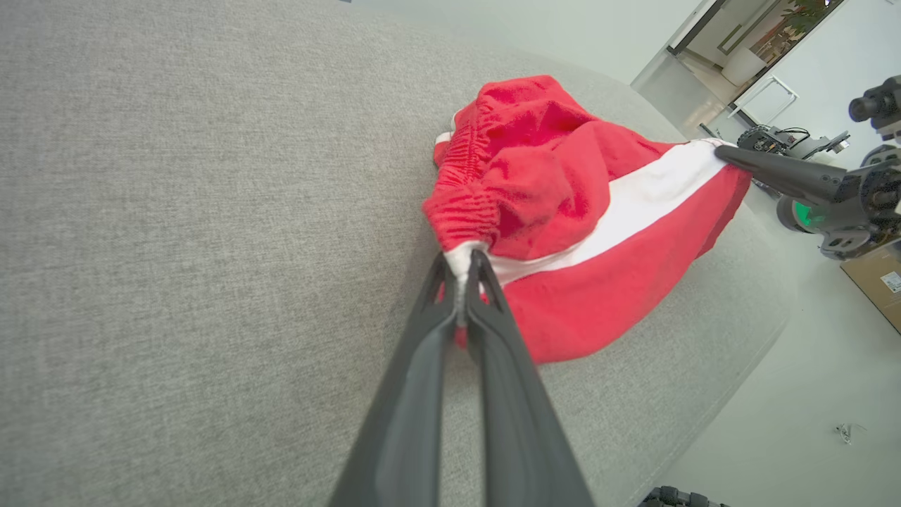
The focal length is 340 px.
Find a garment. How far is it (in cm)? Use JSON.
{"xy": [593, 206], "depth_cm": 17.7}
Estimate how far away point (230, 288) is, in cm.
13.9
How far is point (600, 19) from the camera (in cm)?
85.4
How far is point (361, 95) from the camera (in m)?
0.240
